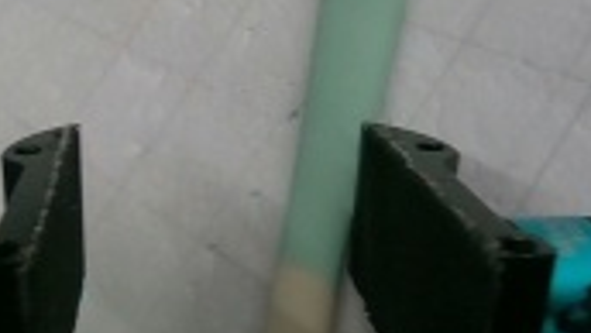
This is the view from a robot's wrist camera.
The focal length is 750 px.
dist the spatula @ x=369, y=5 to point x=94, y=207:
0.059 m.
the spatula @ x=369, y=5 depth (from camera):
0.127 m.
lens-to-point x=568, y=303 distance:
0.077 m.
